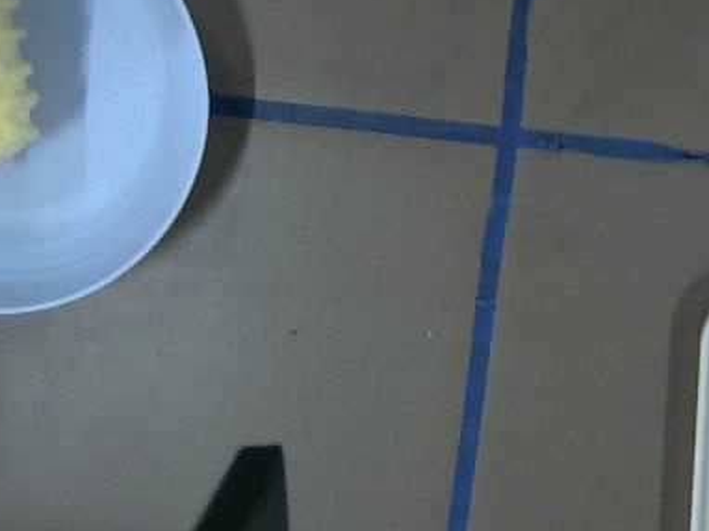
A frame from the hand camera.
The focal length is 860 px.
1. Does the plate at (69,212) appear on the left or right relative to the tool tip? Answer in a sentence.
Relative to my fingers, the plate at (69,212) is on my left.
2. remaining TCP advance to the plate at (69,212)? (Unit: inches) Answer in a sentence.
In the pointing direction, the distance still to close between the jaws and the plate at (69,212) is 10.1 in.
